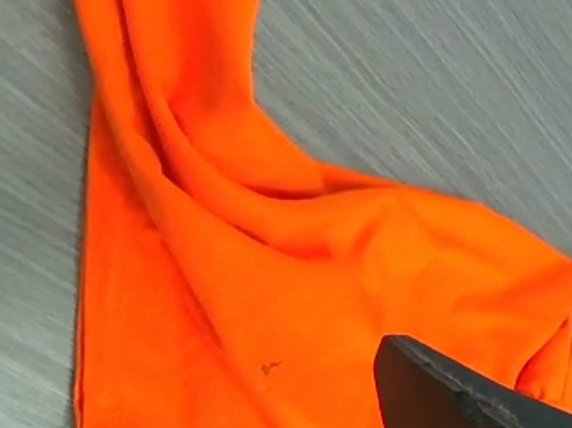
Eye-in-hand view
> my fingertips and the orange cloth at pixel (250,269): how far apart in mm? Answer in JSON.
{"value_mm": 116}
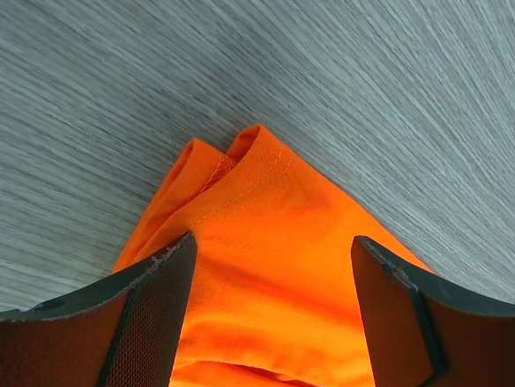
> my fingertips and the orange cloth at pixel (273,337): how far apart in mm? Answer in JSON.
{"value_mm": 73}
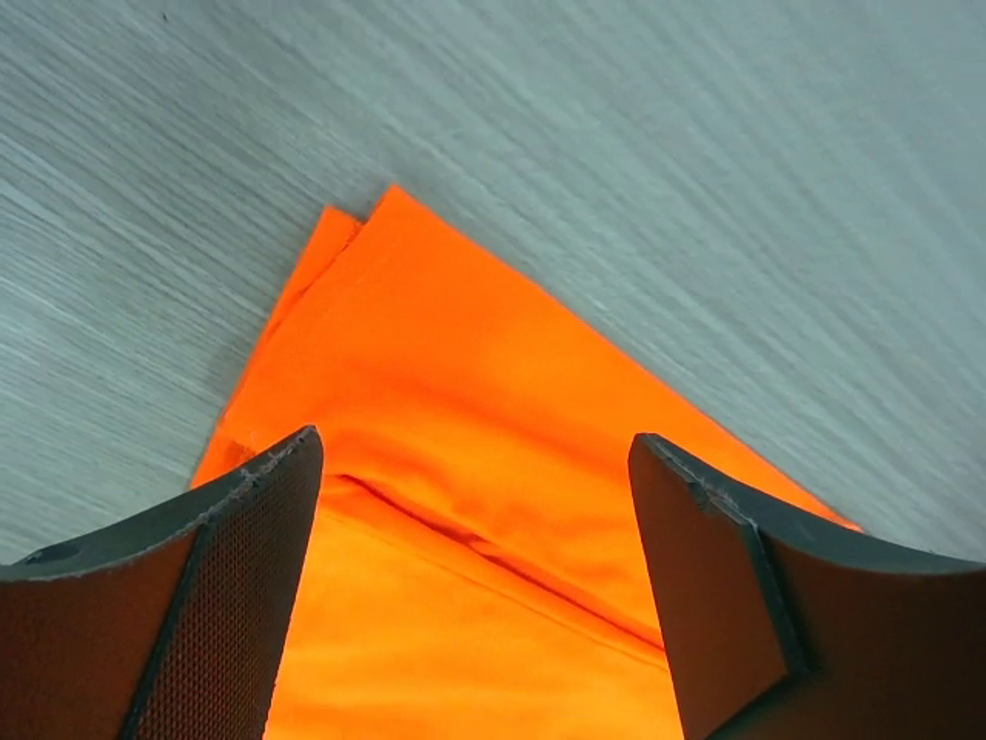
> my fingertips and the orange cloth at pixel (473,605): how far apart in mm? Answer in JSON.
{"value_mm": 143}
